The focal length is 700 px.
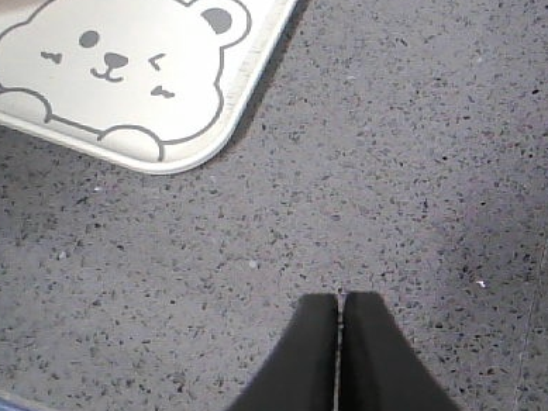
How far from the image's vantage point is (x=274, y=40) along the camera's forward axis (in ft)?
1.09

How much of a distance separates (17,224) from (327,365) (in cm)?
24.5

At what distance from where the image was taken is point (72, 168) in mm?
320

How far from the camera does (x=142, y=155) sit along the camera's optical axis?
1.053ft

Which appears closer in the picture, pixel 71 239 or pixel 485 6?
pixel 71 239

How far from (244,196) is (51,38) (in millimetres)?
128

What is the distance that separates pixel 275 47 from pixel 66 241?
0.14 metres

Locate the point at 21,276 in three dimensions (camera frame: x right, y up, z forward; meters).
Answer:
(-0.101, -0.029, 0.298)

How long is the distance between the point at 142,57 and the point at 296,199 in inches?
4.22

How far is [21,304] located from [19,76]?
0.370 ft

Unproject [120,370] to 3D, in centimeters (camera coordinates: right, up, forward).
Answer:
(-5.8, -6.3, 28.0)

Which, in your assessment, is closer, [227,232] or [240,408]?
[240,408]

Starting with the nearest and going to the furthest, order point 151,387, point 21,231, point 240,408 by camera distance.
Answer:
point 240,408, point 151,387, point 21,231

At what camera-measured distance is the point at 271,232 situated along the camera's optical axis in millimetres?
304

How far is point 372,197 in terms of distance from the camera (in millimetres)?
310

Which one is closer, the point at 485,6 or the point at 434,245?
the point at 434,245

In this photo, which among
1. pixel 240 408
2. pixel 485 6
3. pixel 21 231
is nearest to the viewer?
pixel 240 408

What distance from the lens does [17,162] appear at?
0.32 m

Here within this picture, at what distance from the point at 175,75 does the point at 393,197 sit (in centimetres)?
12.1

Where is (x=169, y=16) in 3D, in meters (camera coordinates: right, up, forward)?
(-0.052, 0.096, 0.355)

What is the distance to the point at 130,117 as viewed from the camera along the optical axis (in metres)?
0.33

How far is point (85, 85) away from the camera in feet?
1.11

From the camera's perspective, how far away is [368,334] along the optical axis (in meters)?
0.10
